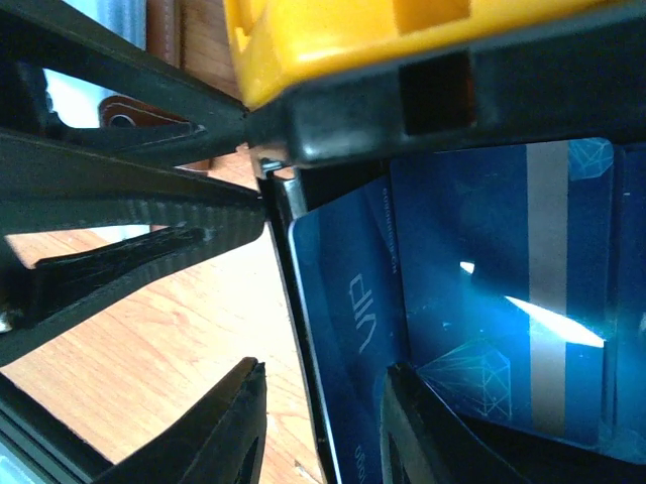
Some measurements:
Input: Let me know the depth of the blue cards at <485, 281>.
Output: About 11 centimeters
Input: Say the depth of the surface at <141, 141>.
Output: About 13 centimeters
Input: Which one's nearer, the surface at <107, 431> or the surface at <89, 59>?
Output: The surface at <89, 59>
Input: Camera-to-surface at <70, 37> range?
Output: About 9 centimeters
Input: Quick one: depth of the surface at <466, 365>?
Output: About 12 centimeters
Input: Would you say the surface at <335, 414> sits under 7.6 centimeters away from the camera? (Y/N)
Output: N
Input: Please tell me the depth of the surface at <131, 447> as seen from the camera.
Output: About 24 centimeters
